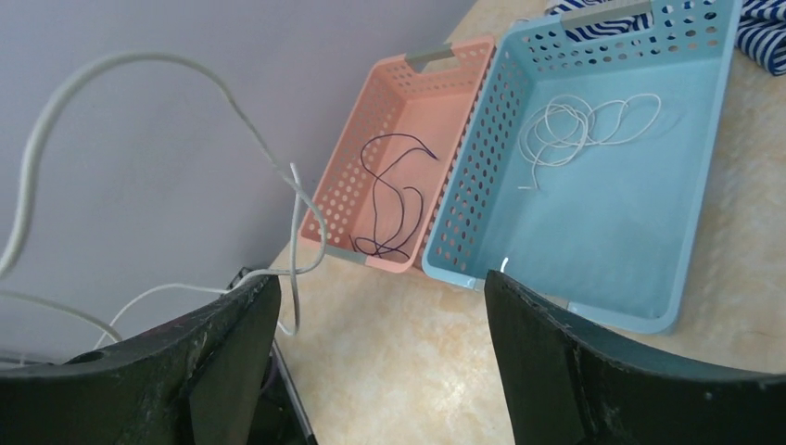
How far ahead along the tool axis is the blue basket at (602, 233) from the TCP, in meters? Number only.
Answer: 0.157
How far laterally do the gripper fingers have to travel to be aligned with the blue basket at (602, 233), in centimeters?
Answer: 20.2 to the right
